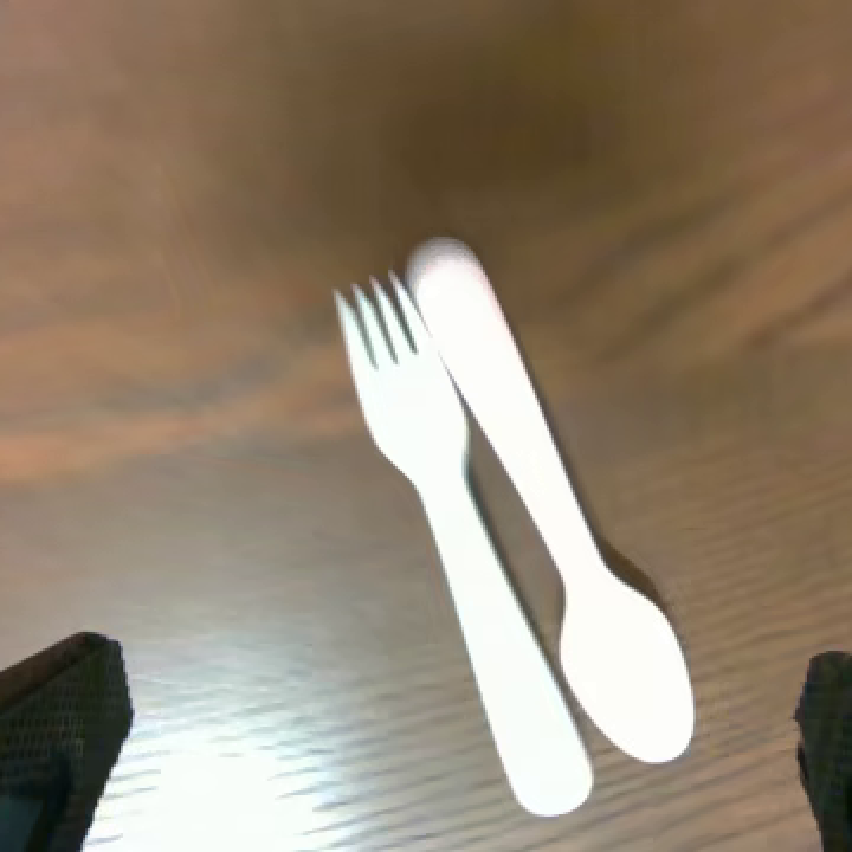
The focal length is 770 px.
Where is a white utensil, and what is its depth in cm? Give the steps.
Location: (618, 647)
Edges: (419, 252), (672, 758)
Span in pixels = sqrt((672 - 419)^2 + (758 - 252)^2) = 566 px
Actual span: about 16.7 cm
Depth = focal length * actual span / span in pixels = 770 * 16.7 / 566 = 22.7 cm
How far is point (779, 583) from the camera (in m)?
0.23
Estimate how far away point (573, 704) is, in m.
0.23
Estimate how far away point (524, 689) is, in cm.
22.4
